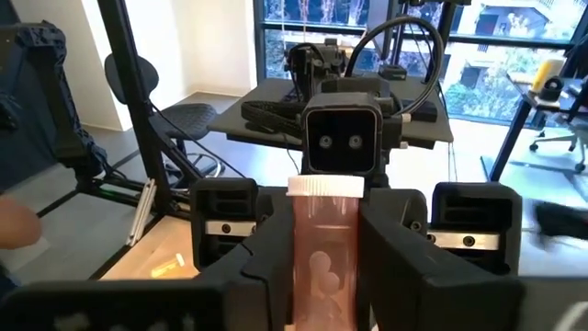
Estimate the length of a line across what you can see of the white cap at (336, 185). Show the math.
True size ≈ 2.5 cm
Edges: (289, 184), (363, 187)
Size in pixels = √((363 − 289)² + (187 − 184)²) = 74 px
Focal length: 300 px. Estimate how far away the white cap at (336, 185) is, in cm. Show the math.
Distance = focal length × true size ÷ size in pixels = 300 × 2.5 ÷ 74 = 10.1 cm
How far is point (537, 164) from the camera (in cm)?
268.4
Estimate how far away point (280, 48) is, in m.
3.465
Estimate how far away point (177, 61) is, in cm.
345.1
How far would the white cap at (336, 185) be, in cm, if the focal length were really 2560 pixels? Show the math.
Distance = focal length × true size ÷ size in pixels = 2560 × 2.5 ÷ 74 = 86.5 cm
